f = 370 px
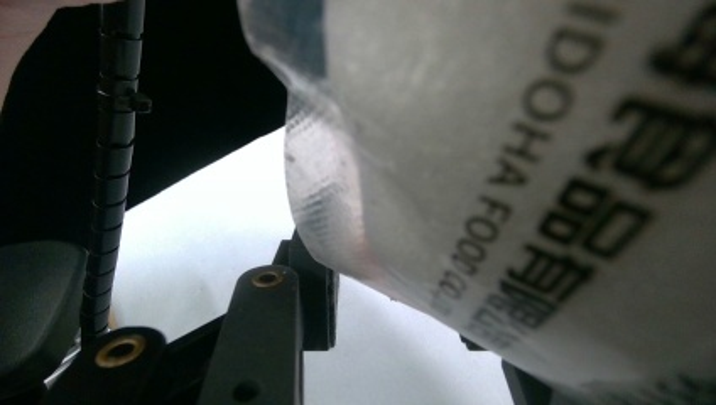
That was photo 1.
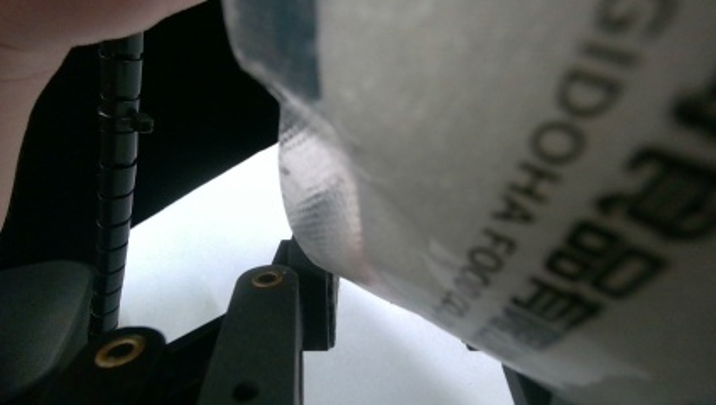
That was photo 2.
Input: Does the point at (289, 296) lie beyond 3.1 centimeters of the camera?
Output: yes
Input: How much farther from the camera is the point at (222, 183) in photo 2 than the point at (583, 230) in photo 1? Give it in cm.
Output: 33.1
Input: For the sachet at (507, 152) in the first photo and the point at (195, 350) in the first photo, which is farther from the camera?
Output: point at (195, 350) in the first photo
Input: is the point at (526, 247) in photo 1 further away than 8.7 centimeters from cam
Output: no
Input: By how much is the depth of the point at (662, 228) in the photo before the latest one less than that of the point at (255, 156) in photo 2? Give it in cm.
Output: 35.4
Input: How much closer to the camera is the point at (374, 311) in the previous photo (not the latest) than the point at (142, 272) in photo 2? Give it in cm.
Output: 8.8
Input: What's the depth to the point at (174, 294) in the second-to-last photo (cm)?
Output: 27.1
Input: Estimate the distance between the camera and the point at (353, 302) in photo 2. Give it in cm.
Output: 24.1
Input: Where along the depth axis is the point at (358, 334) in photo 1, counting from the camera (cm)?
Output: 21.7
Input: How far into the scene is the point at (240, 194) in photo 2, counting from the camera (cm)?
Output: 35.3
